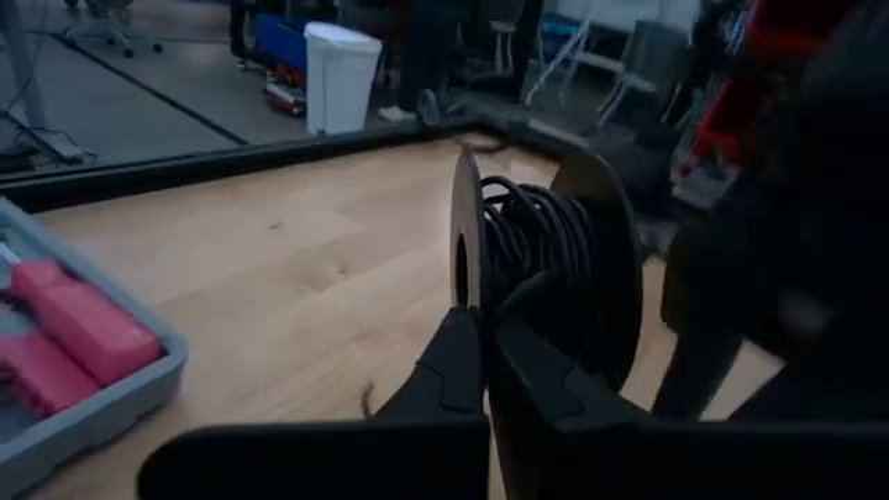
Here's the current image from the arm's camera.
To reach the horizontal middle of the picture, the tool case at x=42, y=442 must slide right.
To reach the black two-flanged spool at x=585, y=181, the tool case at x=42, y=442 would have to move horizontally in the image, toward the right.
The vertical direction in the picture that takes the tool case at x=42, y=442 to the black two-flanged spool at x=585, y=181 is up.
